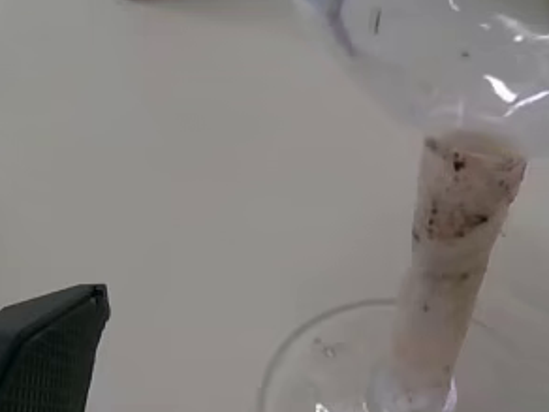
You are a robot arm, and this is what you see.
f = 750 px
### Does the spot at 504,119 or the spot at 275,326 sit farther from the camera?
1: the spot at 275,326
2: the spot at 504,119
1: the spot at 275,326

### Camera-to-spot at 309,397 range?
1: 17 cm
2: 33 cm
1: 17 cm

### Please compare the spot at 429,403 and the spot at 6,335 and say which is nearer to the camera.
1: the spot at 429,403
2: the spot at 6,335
2: the spot at 6,335

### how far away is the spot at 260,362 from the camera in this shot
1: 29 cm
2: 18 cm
2: 18 cm

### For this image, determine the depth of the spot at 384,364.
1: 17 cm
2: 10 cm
1: 17 cm

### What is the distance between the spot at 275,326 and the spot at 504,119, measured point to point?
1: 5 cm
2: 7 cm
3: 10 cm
3: 10 cm

